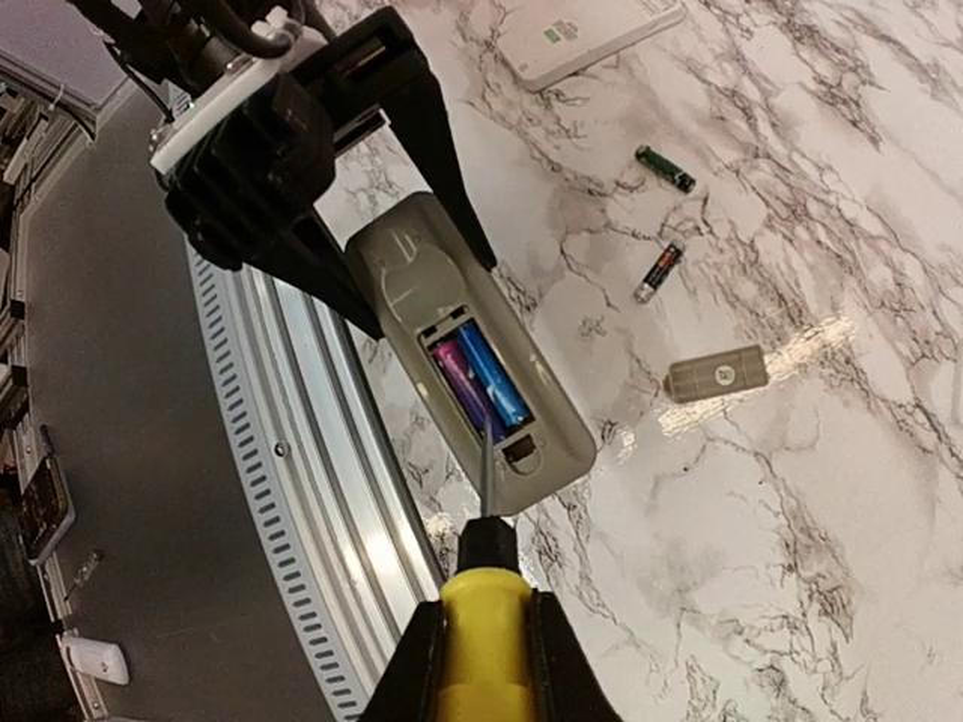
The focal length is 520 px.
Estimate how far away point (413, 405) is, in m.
0.331
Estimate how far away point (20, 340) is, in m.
0.558
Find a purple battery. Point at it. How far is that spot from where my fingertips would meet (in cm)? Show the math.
Where the fingertips would meet: at (481, 616), depth ≈ 9.4 cm
Purple battery: at (449, 357), depth ≈ 19.5 cm
Forward = object depth - fingertip depth = 19.5 - 9.4 = 10.1 cm
Right of the fingertips ≈ -1.0 cm
Down from the fingertips ≈ -5.1 cm
Straight-line distance = √(forward² + right² + down²) = √(10.1² + (-1.0)² + (-5.1)²) = 11.4 cm
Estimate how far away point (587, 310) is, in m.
0.303
